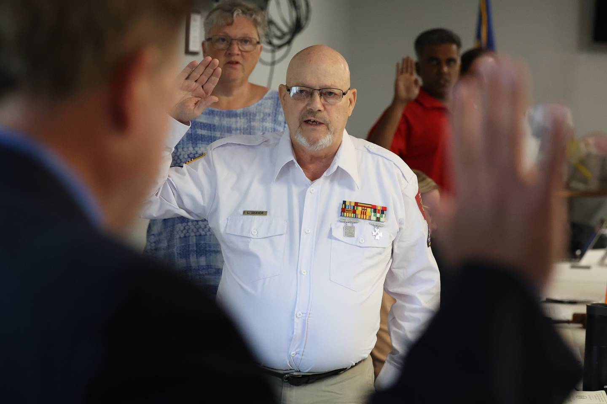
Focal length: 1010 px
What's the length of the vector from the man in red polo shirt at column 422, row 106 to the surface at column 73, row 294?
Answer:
About 2.21 m
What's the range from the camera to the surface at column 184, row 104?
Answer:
About 2.21 m
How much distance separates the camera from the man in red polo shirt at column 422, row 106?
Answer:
About 3.23 m
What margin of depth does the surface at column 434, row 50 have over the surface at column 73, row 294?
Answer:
About 2.11 m
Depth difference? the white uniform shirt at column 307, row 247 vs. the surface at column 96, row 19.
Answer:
About 1.05 m
